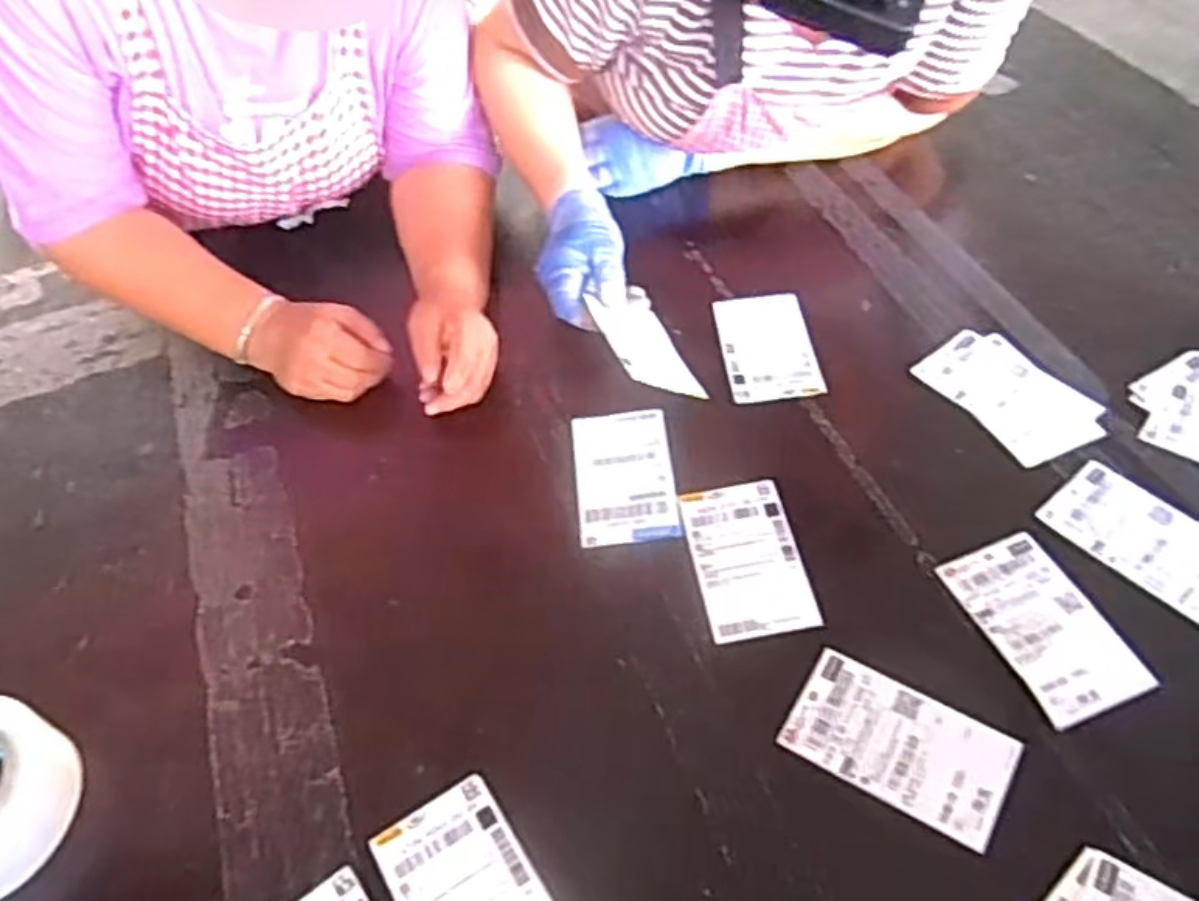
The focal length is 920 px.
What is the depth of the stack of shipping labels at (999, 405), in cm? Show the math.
Endpoints: (951, 337), (1083, 446)
Physical span ≈ 15.6 cm
Span in the image = √((1083 − 951)² + (446 − 337)²) = 171 px
Depth = focal length × physical span ÷ span in the image = 920 × 15.6 ÷ 171 = 83.9 cm
